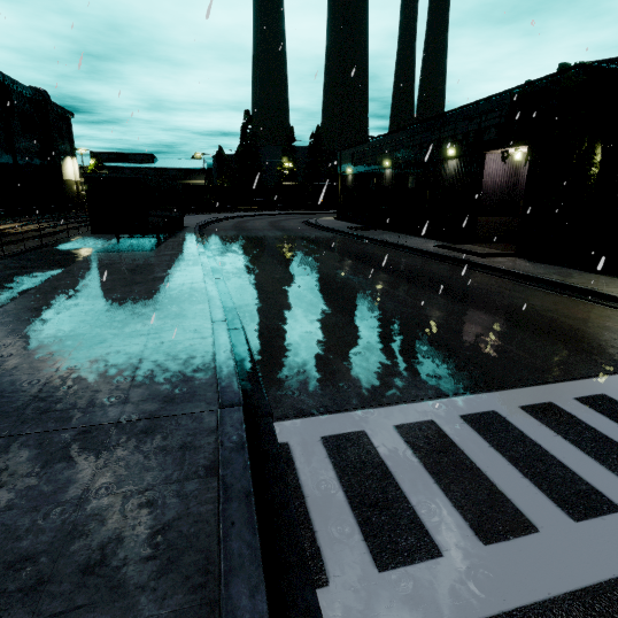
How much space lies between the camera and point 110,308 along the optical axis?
370 inches

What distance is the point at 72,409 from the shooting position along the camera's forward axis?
5054mm

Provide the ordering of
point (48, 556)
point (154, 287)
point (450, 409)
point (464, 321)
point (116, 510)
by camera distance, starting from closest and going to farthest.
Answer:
1. point (48, 556)
2. point (116, 510)
3. point (450, 409)
4. point (464, 321)
5. point (154, 287)

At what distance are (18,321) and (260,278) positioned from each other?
7.47 metres

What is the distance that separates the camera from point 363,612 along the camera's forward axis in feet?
9.63

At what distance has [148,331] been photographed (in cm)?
787

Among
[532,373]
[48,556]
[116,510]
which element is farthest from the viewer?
[532,373]

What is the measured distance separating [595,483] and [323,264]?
13.6 m

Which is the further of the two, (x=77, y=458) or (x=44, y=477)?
(x=77, y=458)

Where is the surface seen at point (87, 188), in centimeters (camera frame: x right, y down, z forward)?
(-1045, -570, 1724)

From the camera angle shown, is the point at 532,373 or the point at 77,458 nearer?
the point at 77,458

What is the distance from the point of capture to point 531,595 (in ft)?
10.0

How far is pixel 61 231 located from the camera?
26587 mm

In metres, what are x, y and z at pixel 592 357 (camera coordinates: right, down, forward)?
(5.69, 0.97, 7.38)

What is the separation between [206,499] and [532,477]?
361cm

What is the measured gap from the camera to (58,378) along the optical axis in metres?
5.88

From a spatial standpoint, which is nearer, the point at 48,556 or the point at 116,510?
the point at 48,556

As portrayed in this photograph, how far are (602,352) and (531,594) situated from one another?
6457 millimetres

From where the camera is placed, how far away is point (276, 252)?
20503mm

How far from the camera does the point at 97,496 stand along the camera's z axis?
12.0 ft

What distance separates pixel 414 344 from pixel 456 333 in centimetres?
134

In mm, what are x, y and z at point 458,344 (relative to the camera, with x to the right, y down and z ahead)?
(3264, 749, 8007)

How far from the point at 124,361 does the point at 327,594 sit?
4.99m
